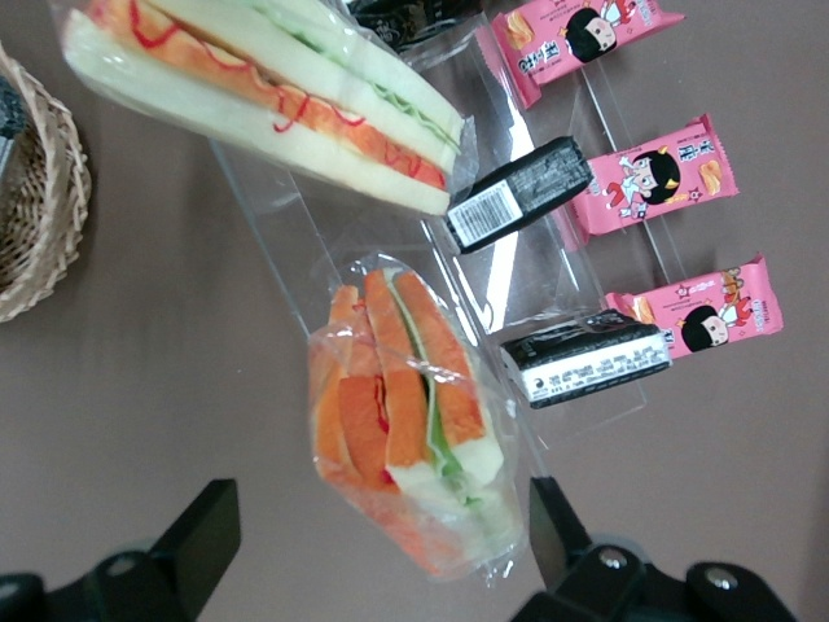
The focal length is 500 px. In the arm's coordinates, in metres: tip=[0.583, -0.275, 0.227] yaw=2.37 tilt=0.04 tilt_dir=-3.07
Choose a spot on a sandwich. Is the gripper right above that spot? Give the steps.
Sandwich: pixel (407, 446)
Going straight down, the gripper lands at: (388, 483)
Error right in the picture: about 0.006 m
Error up in the picture: about 0.018 m
Picture right, in the arm's axes = (cos(yaw), sin(yaw)) = (cos(2.37), sin(2.37)) = (-0.717, 0.697)
Picture up, in the arm's axes = (-sin(yaw), cos(yaw)) = (-0.697, -0.717)
Move = error right * picture right + error up * picture up = 0.006 * (-0.717, 0.697) + 0.018 * (-0.697, -0.717) = (-0.017, -0.009) m
Target = tip + move = (0.583, -0.275) + (-0.017, -0.009) = (0.566, -0.284) m
Distance to move = sqrt((-0.017)^2 + (-0.009)^2) = 0.019 m
Lined up (within 0.02 m)? 0.019 < 0.02, so yes
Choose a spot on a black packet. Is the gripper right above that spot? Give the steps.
Black packet: pixel (574, 359)
Going straight down, the gripper lands at: (388, 483)
Error right in the picture: about 0.089 m
Error up in the picture: about 0.019 m
Picture right, in the arm's axes = (cos(yaw), sin(yaw)) = (cos(2.37), sin(2.37)) = (-0.717, 0.697)
Picture up, in the arm's axes = (-sin(yaw), cos(yaw)) = (-0.697, -0.717)
Move = error right * picture right + error up * picture up = 0.089 * (-0.717, 0.697) + 0.019 * (-0.697, -0.717) = (-0.077, 0.048) m
Target = tip + move = (0.583, -0.275) + (-0.077, 0.048) = (0.506, -0.227) m
Distance to move = sqrt((-0.077)^2 + 0.048^2) = 0.091 m
Lined up (within 0.02 m)? 0.091 >= 0.02, so no
